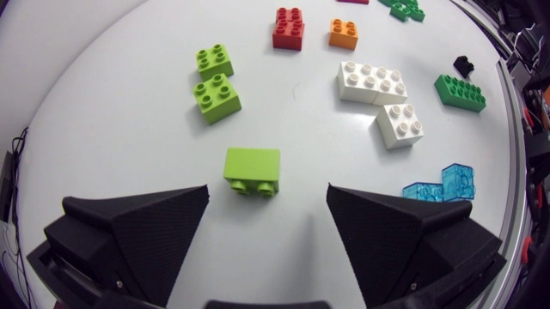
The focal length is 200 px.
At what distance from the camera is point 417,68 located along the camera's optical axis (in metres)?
0.18

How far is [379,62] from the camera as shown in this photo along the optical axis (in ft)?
0.60

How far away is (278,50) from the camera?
0.20 m

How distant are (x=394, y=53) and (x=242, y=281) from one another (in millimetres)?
283

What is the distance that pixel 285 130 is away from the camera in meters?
0.15

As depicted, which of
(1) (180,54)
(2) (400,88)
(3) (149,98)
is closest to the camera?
(2) (400,88)

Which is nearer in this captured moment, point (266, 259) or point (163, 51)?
point (266, 259)

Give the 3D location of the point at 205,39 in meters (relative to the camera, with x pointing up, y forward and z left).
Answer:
(0.131, 0.221, 0.078)

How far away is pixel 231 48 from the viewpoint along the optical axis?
20.5 centimetres

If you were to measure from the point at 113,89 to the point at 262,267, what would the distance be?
277 millimetres

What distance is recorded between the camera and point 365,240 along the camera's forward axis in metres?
0.07

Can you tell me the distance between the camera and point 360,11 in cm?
23.8

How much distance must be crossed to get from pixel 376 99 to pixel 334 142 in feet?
0.19

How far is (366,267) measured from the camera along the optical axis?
0.06 m

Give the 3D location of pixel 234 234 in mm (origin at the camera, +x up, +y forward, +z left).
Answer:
(-64, 120, 22)

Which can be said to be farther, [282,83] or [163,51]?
[163,51]

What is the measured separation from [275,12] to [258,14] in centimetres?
2.5

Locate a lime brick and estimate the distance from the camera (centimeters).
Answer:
(253, 170), 10.7 centimeters
